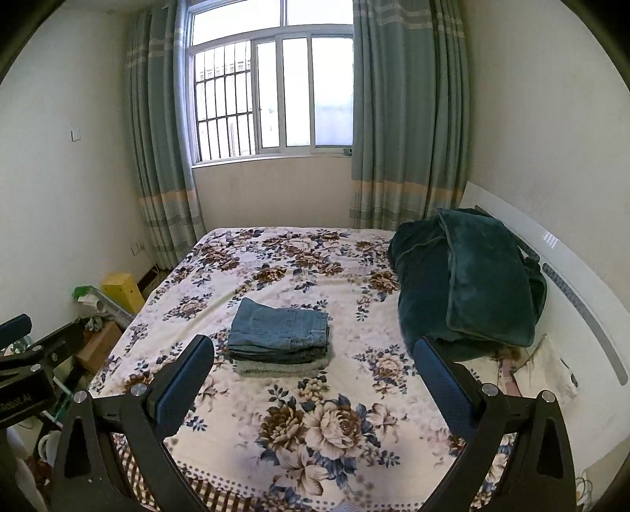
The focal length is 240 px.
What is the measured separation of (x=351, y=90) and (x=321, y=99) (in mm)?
238

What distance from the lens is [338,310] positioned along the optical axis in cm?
101.7

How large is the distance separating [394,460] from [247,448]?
0.417 m

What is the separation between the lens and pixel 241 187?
1.859 m

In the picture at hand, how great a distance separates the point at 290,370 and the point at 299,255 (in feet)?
2.471

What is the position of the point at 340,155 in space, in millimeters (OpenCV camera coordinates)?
(196, -820, 1637)

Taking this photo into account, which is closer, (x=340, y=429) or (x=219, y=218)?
(x=340, y=429)

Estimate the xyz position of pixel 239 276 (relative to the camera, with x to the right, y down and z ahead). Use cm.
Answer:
(-38.2, 4.5, 123.1)

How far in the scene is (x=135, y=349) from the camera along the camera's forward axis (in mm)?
797

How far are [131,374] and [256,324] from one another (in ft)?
1.892

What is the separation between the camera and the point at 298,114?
1623 millimetres

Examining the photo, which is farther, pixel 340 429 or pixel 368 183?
pixel 368 183

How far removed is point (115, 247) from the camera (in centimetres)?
160.2

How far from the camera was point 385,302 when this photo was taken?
1045mm

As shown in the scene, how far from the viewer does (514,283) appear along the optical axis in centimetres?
63.9

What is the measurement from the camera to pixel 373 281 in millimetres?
1158

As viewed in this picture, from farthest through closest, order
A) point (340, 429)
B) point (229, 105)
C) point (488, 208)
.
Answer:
point (229, 105) → point (488, 208) → point (340, 429)
